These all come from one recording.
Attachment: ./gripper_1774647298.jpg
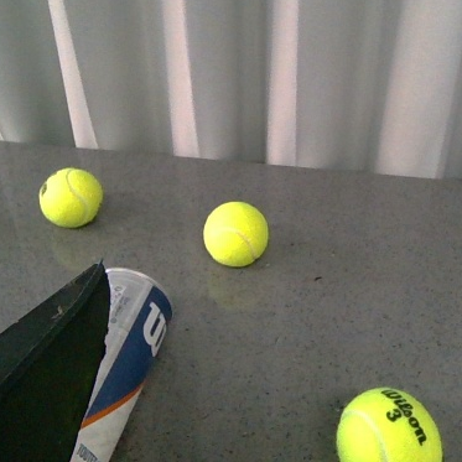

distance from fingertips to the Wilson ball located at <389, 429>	24.6 centimetres
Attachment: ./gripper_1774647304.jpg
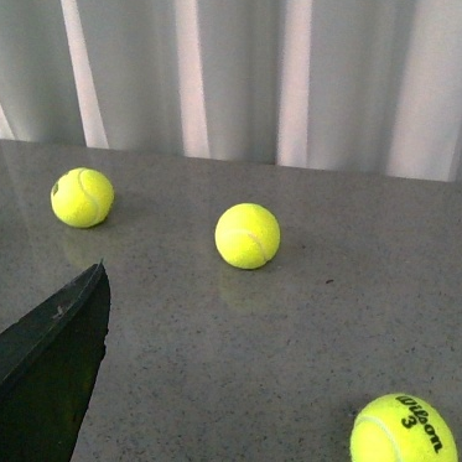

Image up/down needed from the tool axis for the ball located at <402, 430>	Down
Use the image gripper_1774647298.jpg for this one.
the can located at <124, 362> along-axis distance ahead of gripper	15.1 centimetres
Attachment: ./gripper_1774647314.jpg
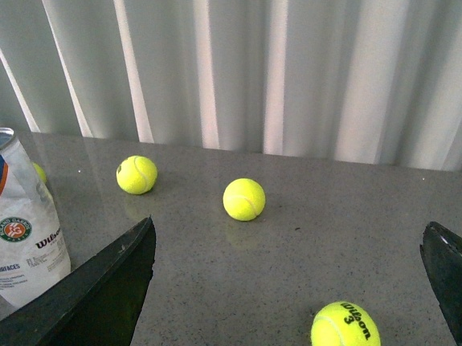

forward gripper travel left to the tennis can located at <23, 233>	15.4 centimetres
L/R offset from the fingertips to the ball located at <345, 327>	7.4 centimetres to the right
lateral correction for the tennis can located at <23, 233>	Left
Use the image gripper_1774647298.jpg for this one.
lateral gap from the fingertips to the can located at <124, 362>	10.7 centimetres to the left
